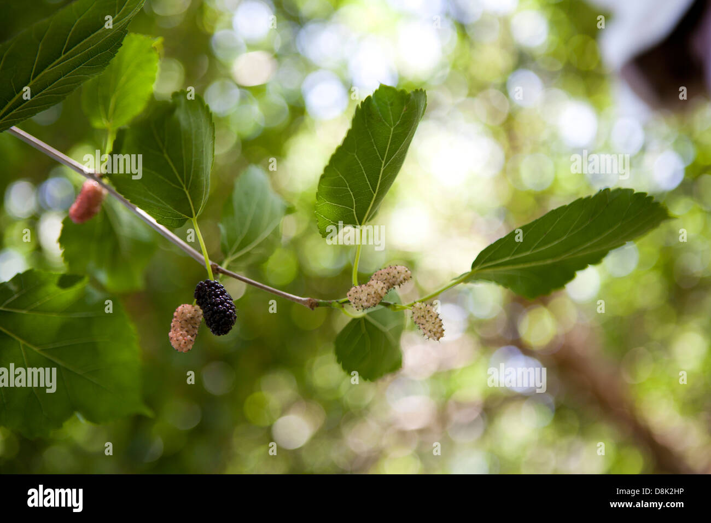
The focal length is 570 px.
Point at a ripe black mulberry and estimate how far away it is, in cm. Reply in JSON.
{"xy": [215, 307], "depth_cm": 22.7}
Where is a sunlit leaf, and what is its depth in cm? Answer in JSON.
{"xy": [567, 241], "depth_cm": 22.2}
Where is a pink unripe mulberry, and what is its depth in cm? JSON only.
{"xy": [185, 326], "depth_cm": 22.4}
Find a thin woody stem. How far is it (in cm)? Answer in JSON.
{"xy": [185, 247], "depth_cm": 23.0}
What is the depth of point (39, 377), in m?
0.258
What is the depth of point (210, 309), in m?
0.227
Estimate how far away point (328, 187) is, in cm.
21.2
